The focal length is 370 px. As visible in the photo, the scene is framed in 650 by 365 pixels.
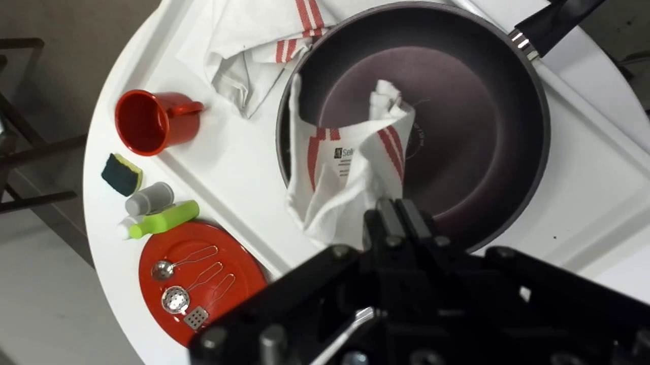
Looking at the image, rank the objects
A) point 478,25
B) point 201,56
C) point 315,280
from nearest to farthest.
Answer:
point 315,280
point 478,25
point 201,56

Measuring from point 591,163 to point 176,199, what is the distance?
1.922 feet

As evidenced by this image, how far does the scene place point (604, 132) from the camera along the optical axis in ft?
1.33

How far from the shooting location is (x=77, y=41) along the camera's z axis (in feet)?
4.86

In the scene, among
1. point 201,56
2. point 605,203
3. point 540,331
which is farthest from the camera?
point 201,56

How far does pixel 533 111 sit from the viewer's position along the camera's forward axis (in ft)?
1.27

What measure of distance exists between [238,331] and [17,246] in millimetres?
1871

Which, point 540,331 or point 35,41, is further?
point 35,41

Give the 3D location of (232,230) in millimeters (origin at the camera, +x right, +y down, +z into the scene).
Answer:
(-142, 75, 577)

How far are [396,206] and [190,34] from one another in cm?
48.7

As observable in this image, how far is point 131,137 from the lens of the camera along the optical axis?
1.738 ft

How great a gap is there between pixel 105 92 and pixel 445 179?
54.9cm

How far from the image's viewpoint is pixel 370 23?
0.41 meters

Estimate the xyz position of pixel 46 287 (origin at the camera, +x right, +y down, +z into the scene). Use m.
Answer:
(-1.071, 0.409, 1.442)

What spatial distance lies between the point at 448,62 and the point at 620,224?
0.27 m

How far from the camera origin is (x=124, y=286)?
712mm

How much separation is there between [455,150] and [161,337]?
25.17 inches

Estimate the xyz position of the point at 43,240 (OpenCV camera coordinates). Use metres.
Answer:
(-1.187, 0.245, 1.578)

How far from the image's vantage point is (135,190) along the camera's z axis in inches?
24.75

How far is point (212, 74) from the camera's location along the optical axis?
47.9cm

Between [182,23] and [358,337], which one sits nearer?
[358,337]

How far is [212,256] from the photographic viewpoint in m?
0.62

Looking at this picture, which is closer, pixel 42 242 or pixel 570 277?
pixel 570 277
